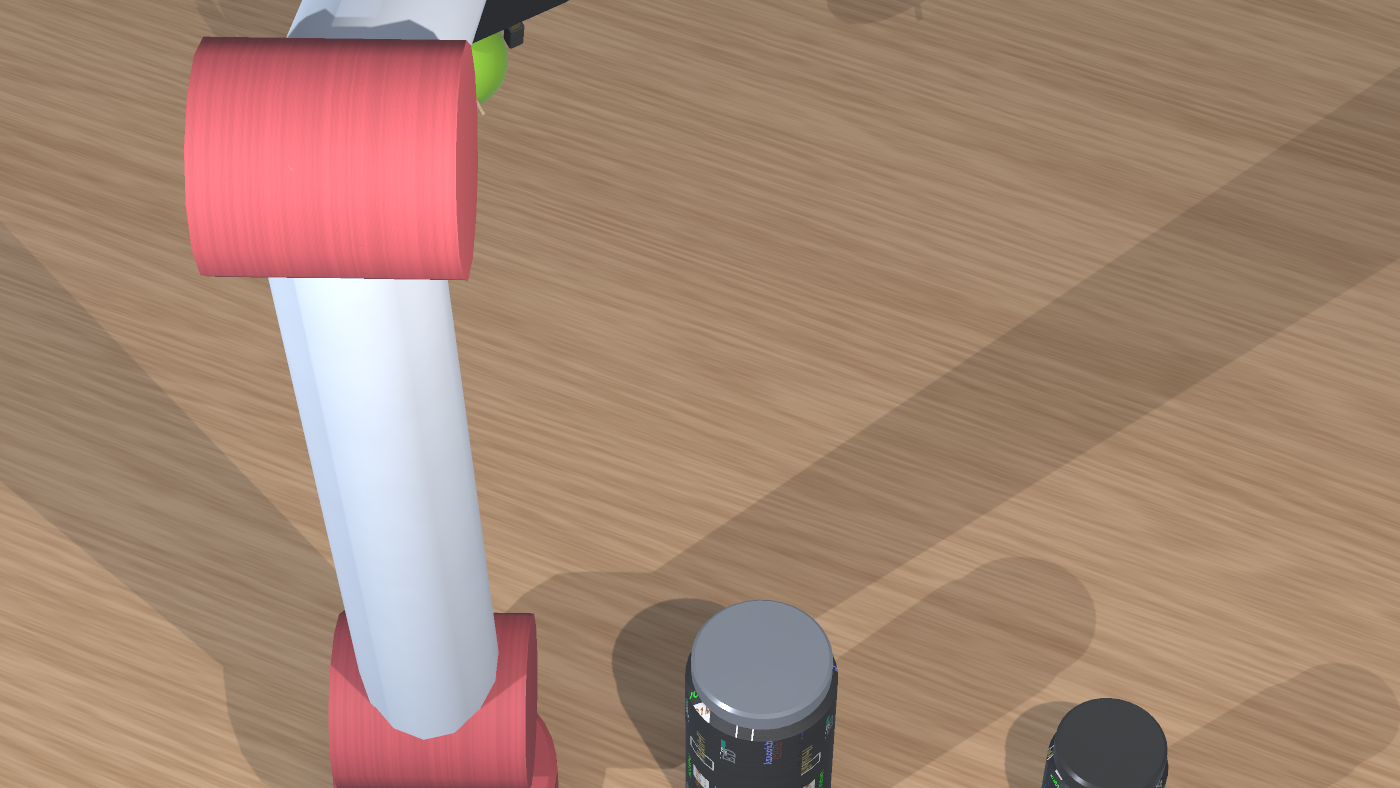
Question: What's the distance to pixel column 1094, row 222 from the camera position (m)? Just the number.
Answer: 2.05

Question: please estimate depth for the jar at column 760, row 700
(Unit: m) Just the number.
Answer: 1.63

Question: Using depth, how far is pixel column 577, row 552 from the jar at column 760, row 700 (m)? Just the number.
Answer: 0.28

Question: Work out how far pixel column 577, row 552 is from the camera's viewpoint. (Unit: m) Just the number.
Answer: 1.87

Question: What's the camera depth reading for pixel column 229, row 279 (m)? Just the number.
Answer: 2.01

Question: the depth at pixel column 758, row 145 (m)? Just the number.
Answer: 2.09

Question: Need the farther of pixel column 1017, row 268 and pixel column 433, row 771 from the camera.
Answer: pixel column 1017, row 268

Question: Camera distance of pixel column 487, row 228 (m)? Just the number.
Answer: 2.04

